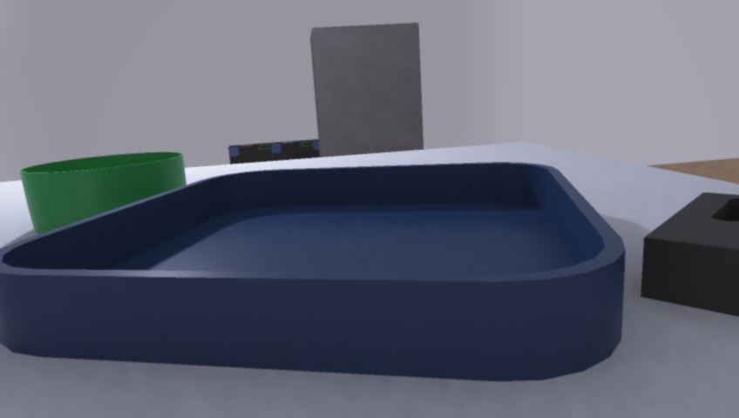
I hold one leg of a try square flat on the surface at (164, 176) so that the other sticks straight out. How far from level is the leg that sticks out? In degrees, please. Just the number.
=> 1
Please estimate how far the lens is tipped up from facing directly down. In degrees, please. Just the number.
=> 77
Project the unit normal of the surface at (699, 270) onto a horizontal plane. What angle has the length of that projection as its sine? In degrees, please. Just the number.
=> 90
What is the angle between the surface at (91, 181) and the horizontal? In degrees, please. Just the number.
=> 90
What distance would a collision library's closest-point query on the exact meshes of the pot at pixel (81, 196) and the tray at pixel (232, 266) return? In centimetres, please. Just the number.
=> 3.9
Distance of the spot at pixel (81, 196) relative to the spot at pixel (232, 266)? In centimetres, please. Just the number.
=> 19.4
